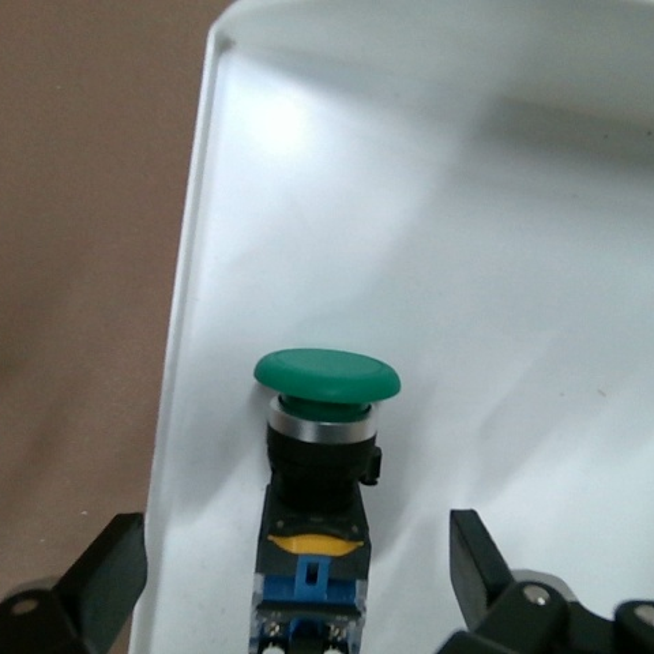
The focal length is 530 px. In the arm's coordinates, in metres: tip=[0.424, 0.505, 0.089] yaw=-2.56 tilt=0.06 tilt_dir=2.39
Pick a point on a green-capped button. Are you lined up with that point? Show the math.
Green-capped button: at (318, 462)
Spot straight below the gripper: (298, 499)
Error right in the picture ≈ 0.006 m
Error up in the picture ≈ 0.011 m
Picture right, in the arm's axes = (cos(yaw), sin(yaw)) = (cos(-2.56), sin(-2.56)) = (-0.836, -0.549)
Picture up, in the arm's axes = (-sin(yaw), cos(yaw)) = (0.549, -0.836)
Move = error right * picture right + error up * picture up = 0.006 * (-0.836, -0.549) + 0.011 * (0.549, -0.836) = (0.001, -0.012) m
Target = tip + move = (0.424, 0.505) + (0.001, -0.012) = (0.425, 0.493) m
Length of the move = sqrt(0.001^2 + (-0.012)^2) = 0.012 m
Lined up (within 0.02 m)? 0.012 < 0.02, so yes
